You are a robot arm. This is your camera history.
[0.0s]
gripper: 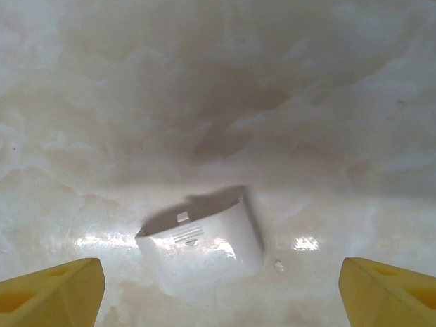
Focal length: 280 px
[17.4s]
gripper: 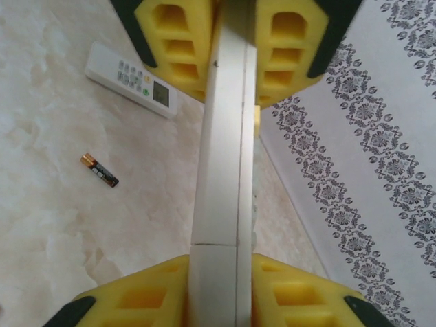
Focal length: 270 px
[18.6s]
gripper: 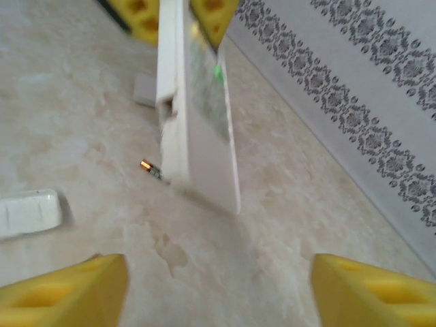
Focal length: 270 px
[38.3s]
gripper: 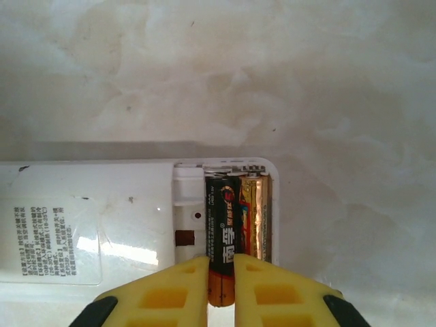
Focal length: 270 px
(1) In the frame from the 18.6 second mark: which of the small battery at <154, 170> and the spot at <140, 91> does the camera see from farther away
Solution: spot at <140, 91>
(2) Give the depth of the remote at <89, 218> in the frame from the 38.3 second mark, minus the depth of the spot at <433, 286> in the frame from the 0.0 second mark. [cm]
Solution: 2.0
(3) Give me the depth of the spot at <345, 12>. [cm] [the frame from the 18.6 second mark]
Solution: 52.8
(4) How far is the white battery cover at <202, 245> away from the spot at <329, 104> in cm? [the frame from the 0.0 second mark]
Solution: 8.2
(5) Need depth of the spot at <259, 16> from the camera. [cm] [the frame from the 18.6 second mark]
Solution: 65.8
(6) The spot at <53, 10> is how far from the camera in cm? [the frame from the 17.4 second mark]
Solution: 32.7
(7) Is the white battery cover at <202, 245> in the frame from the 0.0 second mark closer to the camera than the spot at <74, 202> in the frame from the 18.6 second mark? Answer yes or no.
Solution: yes
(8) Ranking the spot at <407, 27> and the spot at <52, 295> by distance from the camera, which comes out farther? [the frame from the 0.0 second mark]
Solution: spot at <407, 27>
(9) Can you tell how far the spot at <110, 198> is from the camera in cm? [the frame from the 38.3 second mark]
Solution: 8.9
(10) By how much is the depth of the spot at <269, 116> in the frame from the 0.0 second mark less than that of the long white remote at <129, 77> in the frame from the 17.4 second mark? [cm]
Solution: 23.3
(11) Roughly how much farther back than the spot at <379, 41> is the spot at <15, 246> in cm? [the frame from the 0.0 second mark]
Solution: 3.7
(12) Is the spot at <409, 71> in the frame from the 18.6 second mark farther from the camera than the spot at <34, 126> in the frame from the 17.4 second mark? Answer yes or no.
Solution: yes
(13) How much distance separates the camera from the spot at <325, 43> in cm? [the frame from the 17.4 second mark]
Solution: 7.9
